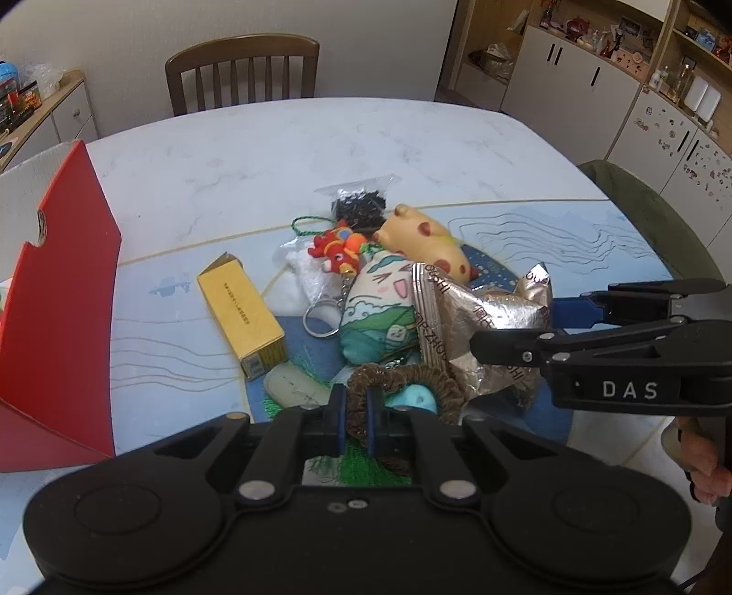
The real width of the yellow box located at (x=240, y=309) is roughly 30mm.
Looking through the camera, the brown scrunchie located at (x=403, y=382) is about 168mm away.
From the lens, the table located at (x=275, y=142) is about 362mm away.
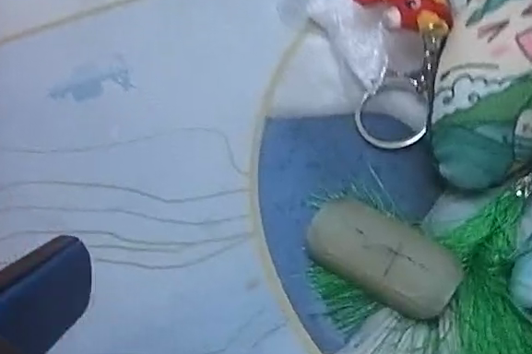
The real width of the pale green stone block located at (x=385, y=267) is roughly 25mm.
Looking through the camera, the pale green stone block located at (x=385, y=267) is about 205mm away.
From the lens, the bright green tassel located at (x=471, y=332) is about 205mm away.
